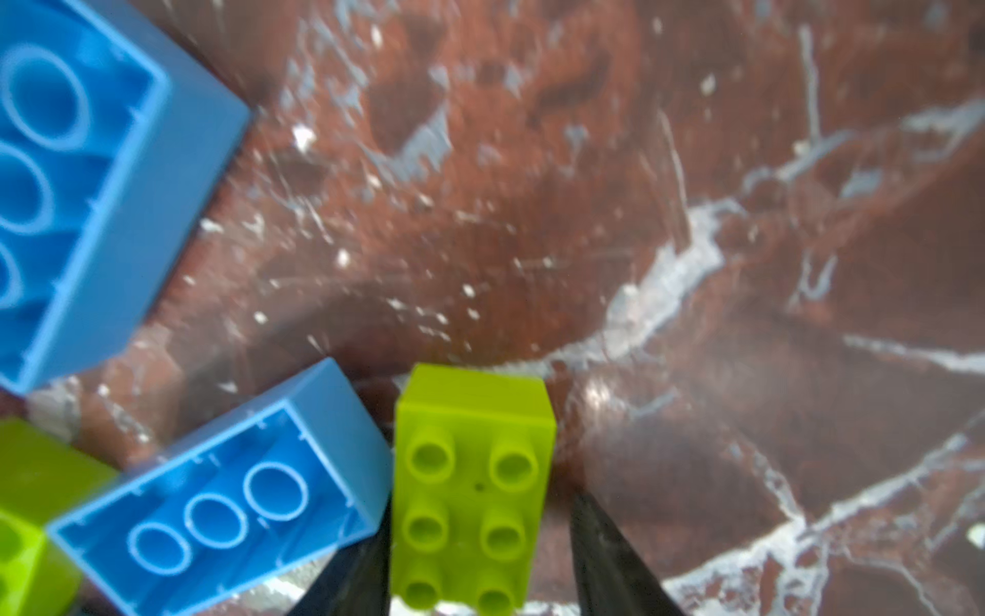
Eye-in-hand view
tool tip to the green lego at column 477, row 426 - 0.038 metres
